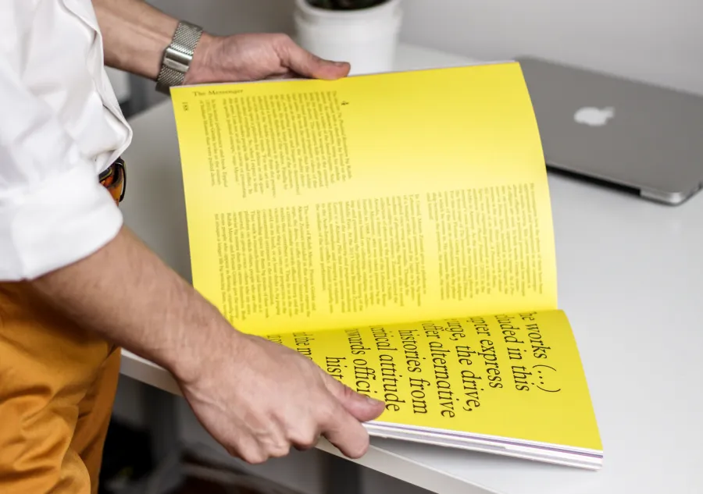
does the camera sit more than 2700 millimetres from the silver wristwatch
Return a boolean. false
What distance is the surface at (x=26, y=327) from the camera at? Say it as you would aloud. eight hundred ninety-three millimetres
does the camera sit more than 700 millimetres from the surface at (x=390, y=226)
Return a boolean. true
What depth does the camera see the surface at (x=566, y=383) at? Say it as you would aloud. nine hundred nineteen millimetres
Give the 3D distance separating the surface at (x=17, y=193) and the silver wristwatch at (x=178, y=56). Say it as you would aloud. three hundred seventy-five millimetres
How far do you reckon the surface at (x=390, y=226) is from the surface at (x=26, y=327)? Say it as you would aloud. two hundred seventy-seven millimetres
